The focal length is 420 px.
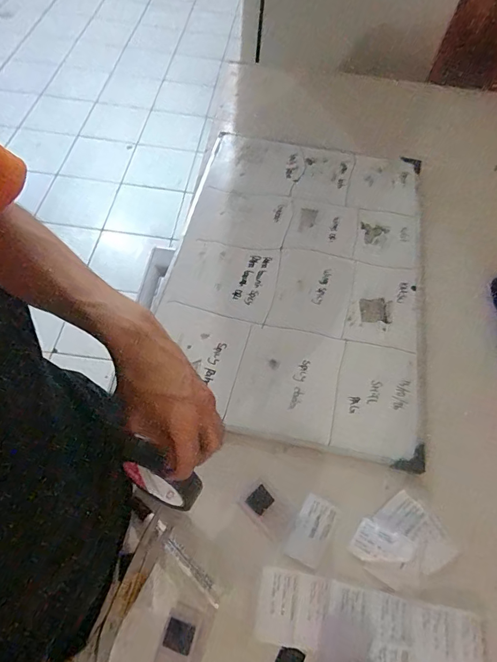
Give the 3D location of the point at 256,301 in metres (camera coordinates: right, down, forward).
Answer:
(0.011, -0.043, 0.622)

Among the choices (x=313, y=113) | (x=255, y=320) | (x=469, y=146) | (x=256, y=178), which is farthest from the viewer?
(x=313, y=113)

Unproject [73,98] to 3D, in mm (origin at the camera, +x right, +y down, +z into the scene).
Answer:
(-834, -1110, 2008)

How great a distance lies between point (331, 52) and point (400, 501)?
881mm

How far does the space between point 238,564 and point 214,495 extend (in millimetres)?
75

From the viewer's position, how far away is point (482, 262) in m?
0.67

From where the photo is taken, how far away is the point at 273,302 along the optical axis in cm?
62.4

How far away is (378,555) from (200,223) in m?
0.53

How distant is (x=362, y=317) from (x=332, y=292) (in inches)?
2.33

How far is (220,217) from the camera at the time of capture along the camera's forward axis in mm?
702

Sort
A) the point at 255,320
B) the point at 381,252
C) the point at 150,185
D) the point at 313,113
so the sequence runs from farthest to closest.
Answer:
the point at 150,185 > the point at 313,113 > the point at 381,252 > the point at 255,320

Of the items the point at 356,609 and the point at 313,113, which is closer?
the point at 356,609

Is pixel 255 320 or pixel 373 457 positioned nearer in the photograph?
pixel 373 457

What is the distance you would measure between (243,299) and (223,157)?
33.6 centimetres

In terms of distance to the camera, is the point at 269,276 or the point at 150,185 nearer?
the point at 269,276

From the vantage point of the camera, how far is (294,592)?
41.6 cm

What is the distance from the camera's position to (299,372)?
22.35 inches

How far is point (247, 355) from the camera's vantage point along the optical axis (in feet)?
1.91

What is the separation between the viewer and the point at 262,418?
536 millimetres

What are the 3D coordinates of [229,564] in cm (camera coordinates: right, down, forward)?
(-2.0, 25.1, 45.1)

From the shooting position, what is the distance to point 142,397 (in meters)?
0.36

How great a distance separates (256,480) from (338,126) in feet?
2.95

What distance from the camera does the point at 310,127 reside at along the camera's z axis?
109.5cm
